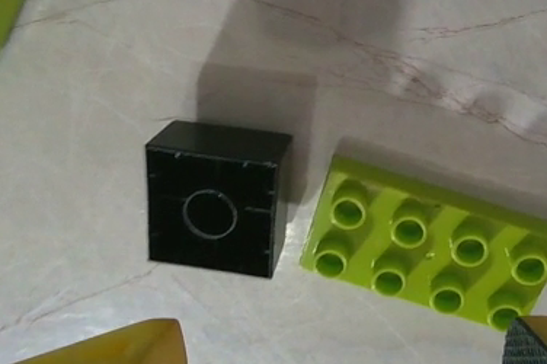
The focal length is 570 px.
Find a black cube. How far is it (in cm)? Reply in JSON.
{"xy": [216, 178], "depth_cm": 13.3}
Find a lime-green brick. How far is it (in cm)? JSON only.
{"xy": [454, 254], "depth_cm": 14.3}
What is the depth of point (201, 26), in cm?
14.4
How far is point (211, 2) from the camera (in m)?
0.142
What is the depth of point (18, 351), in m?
0.189
